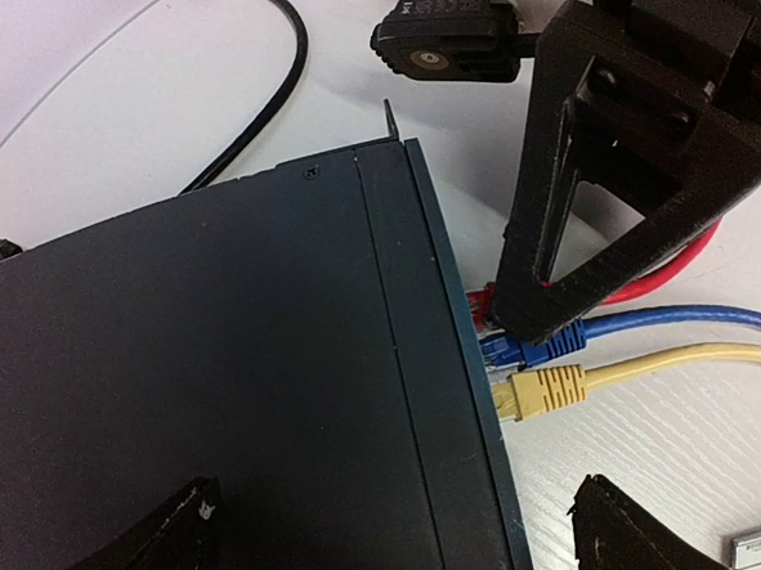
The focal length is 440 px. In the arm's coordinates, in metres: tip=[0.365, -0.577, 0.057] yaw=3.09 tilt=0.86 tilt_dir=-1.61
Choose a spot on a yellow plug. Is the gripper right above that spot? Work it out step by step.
Yellow plug: at (536, 393)
Spot straight below the gripper: (398, 510)
Error right in the image ≈ 0.038 m
Error up in the image ≈ 0.029 m
Image right, in the arm's axes = (cos(yaw), sin(yaw)) = (cos(3.09), sin(3.09)) = (-0.999, 0.052)
Image up, in the arm's axes = (-sin(yaw), cos(yaw)) = (-0.052, -0.999)
Move = error right × image right + error up × image up = 0.038 × (-0.999, 0.052) + 0.029 × (-0.052, -0.999) = (-0.039, -0.027) m
Goal = tip + move = (0.365, -0.577) + (-0.039, -0.027) = (0.326, -0.604) m
Length of the move = √((-0.039)² + (-0.027)²) = 0.047 m
Lined up (within 0.02 m)? 0.047 ≥ 0.02, so no
